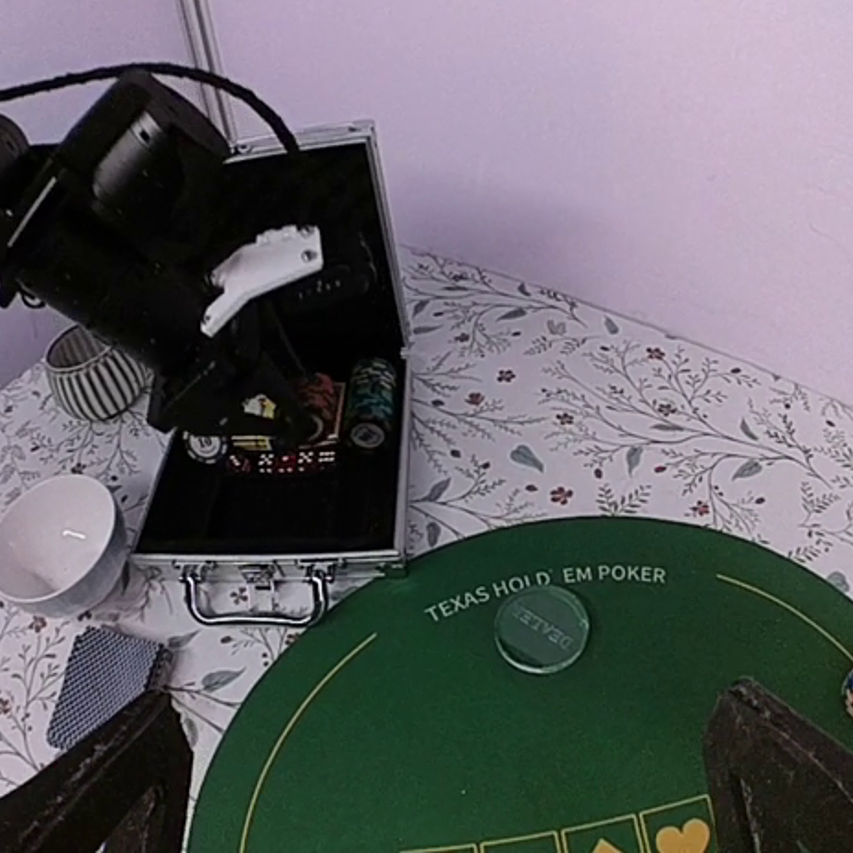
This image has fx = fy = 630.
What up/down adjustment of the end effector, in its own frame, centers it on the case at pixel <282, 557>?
17.7 cm down
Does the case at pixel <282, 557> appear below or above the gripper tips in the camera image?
above
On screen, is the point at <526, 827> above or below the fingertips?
below
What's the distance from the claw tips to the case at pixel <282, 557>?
33.3 cm
